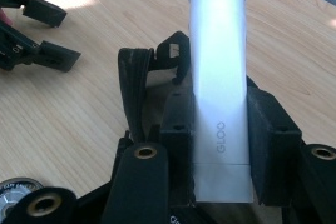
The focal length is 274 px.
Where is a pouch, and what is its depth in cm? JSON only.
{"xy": [136, 83], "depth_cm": 19.1}
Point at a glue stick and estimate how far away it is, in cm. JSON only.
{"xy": [217, 67], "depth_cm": 11.0}
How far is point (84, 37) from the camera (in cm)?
31.8
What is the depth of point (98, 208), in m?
0.066
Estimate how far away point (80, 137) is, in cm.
24.0
